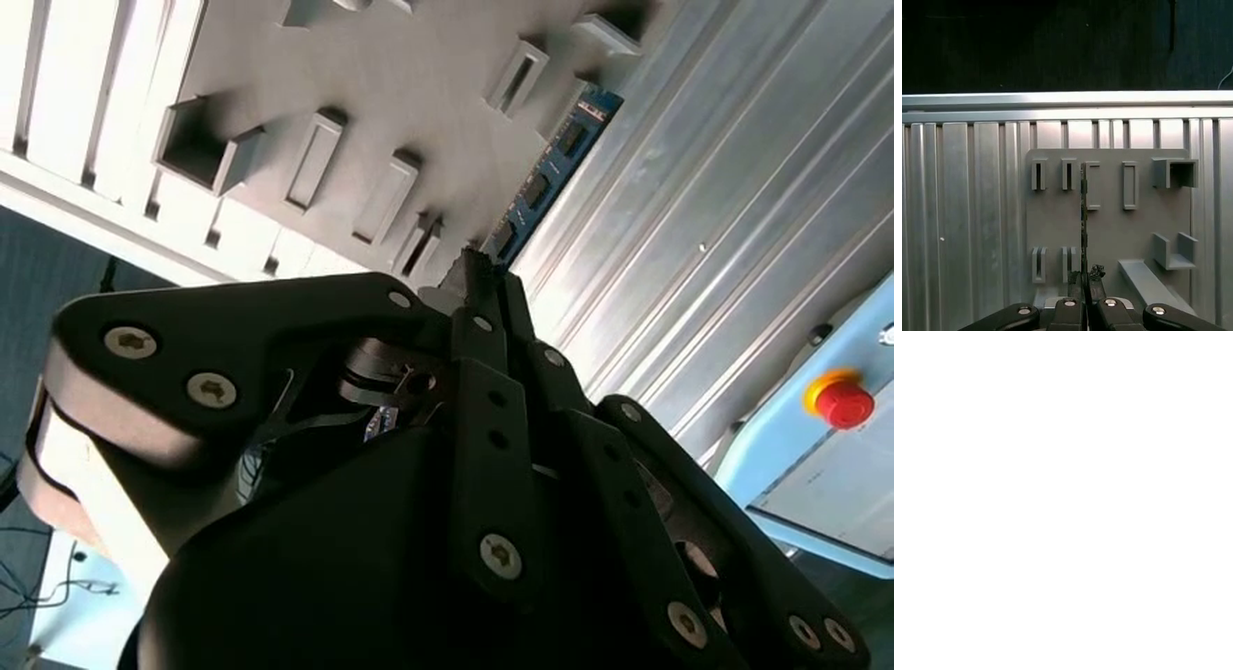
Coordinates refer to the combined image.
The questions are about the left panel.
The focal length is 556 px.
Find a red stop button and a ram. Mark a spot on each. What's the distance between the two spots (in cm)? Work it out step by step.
Red stop button: pixel (842, 400), depth ≈ 33.1 cm
Ram: pixel (560, 147), depth ≈ 15.7 cm
Gap in the image plane ≈ 22.7 cm
Depth gap = 33.1 - 15.7 = 17.4 cm
Straight-line distance = sqrt(gap in the image plane^2 + depth gap^2) = sqrt(22.7^2 + 17.4^2) = 28.6 cm
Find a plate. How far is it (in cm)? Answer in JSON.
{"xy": [350, 72], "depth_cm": 29.6}
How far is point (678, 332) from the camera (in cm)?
37.7
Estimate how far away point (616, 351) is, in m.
0.39
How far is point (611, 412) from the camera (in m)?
0.12
